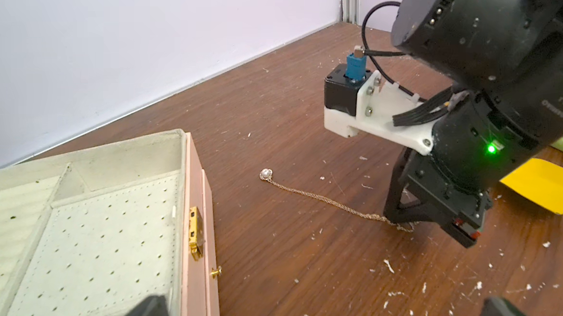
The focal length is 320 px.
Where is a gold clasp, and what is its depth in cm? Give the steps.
Location: (194, 230)
Endpoints: (196, 207), (196, 260)
Size in the image = 260 - 207 = 53 px
Real size ≈ 3.6 cm
Depth = focal length * real size / size in the image = 320 * 3.6 / 53 = 21.7 cm
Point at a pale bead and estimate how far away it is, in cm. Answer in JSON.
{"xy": [268, 176], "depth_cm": 35.9}
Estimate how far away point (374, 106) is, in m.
0.258
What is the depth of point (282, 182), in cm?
35.2
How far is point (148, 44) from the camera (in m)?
0.516
